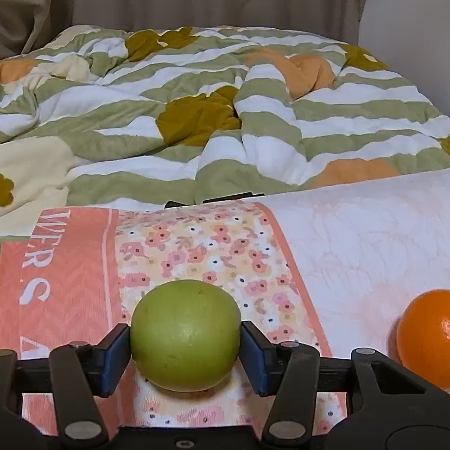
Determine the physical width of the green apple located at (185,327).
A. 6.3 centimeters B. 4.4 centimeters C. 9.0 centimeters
B
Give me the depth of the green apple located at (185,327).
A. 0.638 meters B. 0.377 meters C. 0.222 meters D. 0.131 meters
D
